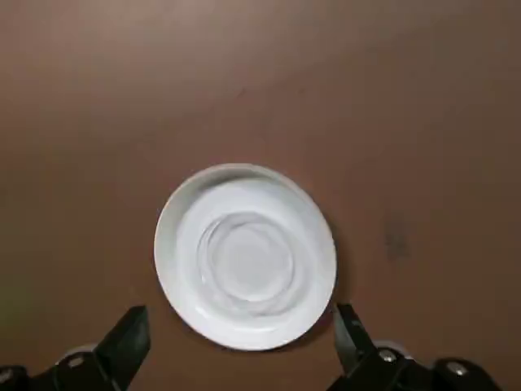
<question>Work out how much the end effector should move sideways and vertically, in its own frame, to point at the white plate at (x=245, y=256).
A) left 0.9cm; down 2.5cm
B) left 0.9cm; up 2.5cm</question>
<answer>A</answer>
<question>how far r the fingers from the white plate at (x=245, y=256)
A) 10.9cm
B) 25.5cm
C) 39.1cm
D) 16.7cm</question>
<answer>D</answer>
